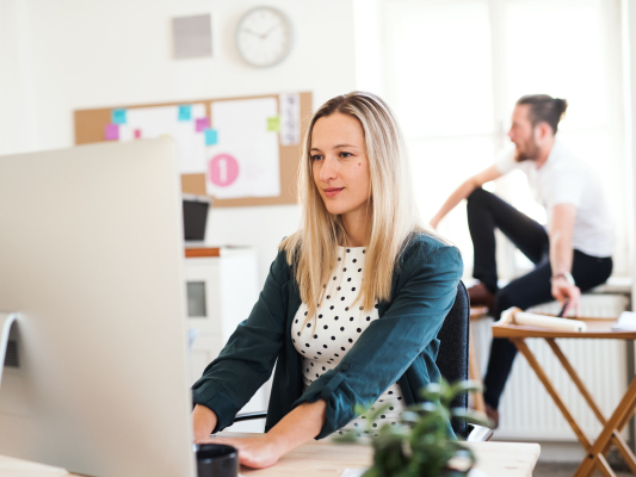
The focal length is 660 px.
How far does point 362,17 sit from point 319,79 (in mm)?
404

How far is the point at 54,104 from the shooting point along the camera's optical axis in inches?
145

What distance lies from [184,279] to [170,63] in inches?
121

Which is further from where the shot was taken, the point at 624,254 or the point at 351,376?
the point at 624,254

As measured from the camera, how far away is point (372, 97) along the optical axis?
150 cm

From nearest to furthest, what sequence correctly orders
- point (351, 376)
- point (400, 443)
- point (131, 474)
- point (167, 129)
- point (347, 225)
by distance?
point (400, 443)
point (131, 474)
point (351, 376)
point (347, 225)
point (167, 129)

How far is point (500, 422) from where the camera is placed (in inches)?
128

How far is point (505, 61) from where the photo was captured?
136 inches

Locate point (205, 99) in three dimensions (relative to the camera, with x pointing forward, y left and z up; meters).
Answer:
(3.47, 0.59, 0.74)

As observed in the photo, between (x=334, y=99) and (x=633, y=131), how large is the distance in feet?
6.28

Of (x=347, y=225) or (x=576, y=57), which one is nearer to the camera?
(x=347, y=225)

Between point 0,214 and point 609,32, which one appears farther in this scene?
point 609,32

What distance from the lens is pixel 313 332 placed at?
142cm

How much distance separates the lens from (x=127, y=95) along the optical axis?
358cm

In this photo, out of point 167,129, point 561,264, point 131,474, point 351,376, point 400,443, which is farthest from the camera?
point 167,129

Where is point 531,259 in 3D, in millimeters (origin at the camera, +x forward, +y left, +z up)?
(3204, -1033, -101)

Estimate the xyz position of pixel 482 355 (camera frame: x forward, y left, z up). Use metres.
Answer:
(3.26, -0.81, -0.58)

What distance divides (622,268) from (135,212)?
3.15 m

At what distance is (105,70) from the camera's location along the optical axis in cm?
360

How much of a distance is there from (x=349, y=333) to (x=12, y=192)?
0.79 m

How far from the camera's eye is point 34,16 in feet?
12.1

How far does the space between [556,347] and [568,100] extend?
1.41 m

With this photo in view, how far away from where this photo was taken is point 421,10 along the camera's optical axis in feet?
11.7
